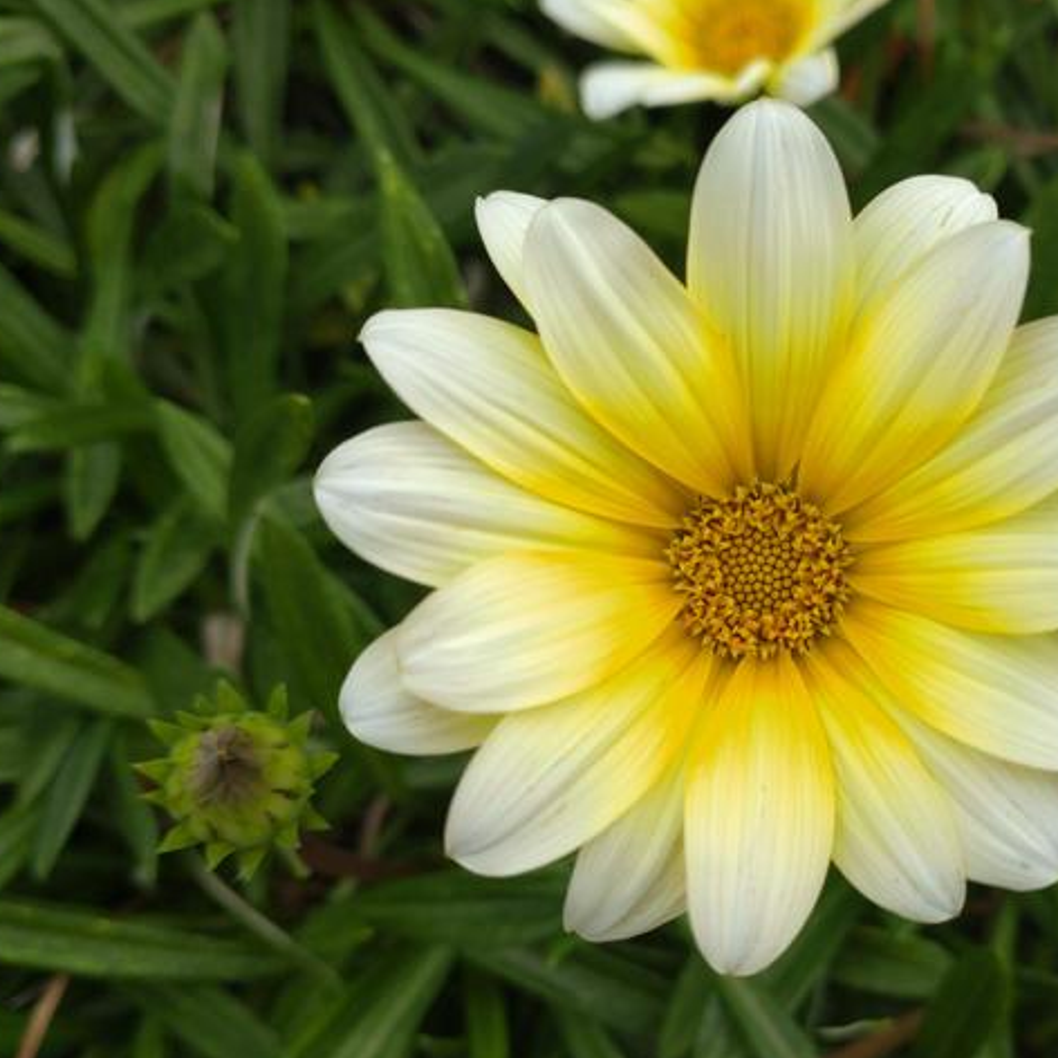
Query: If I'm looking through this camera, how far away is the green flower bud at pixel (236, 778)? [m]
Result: 0.212 metres.
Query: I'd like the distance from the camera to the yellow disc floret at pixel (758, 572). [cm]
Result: 23.2 centimetres.
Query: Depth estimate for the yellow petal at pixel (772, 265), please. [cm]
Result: 20.6 centimetres.
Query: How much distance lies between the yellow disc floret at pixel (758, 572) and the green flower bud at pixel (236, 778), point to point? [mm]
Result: 52 millimetres.
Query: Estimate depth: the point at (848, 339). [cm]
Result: 21.4 centimetres.
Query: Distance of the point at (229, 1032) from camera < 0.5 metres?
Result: Yes.
